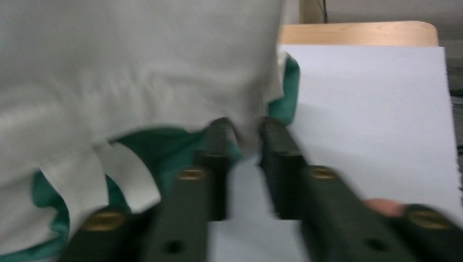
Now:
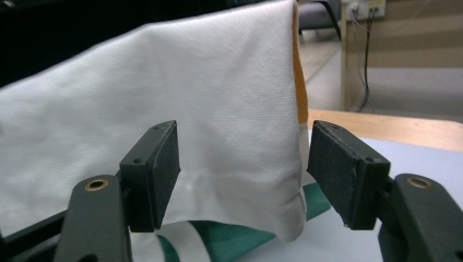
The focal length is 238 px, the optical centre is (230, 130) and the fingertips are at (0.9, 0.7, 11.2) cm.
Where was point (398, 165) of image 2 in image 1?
[361, 67]
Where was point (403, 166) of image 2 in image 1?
[366, 68]
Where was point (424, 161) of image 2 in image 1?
[386, 59]
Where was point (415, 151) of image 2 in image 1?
[378, 51]
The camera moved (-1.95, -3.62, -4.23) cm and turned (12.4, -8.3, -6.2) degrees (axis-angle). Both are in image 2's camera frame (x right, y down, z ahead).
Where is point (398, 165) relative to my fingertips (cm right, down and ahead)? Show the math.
Match in image 1: (361, 67)
Lens distortion: small
Without the rotation = (361, 67) rotated by (-12.4, 8.3, 6.2) degrees = (409, 134)
Disparity in y = 134 − 165 = -31 px
Pixels from centre = 134 − 130 = 4 px
Depth = (focal length × move down − pixels from centre × move ahead) / disparity = (238 × (-3.62) − 4 × (-4.23)) / (-31) = (-861.56 − (-16.92)) / (-31) = -844.64 / (-31) = 27.2 cm
Right of the camera = (x − centre x) × depth / focal length = (398 − 230) × 27.2 / 238 = 19.2 cm
Down from the camera = (y − centre y) × depth / focal length = (165 − 130) × 27.2 / 238 = 4.0 cm
Offset = (right, down, depth) − fingertips = (19.2, 4.0, 27.2) − (0.9, 0.7, 11.2) = (18.3, 3.3, 16.0) cm
Between the fingers? no
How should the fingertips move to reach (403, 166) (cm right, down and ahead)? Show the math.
Match in image 1: (366, 68)
Lens distortion: small
Without the rotation = (366, 68) rotated by (-12.4, 8.3, 6.2) degrees = (415, 135)
Disparity in y = 135 − 166 = -31 px
Pixels from centre = 135 − 130 = 5 px
Depth = (focal length × move down − pixels from centre × move ahead) / disparity = (238 × (-3.62) − 5 × (-4.23)) / (-31) = (-861.56 − (-21.15)) / (-31) = -840.41 / (-31) = 27.1 cm
Right of the camera ≈ 19.9 cm
Down from the camera ≈ 4.1 cm
Offset = (right, down, depth) − fingertips = (19.9, 4.1, 27.1) − (0.9, 0.7, 11.2) = (19.0, 3.4, 15.9) cm
Between the fingers? no
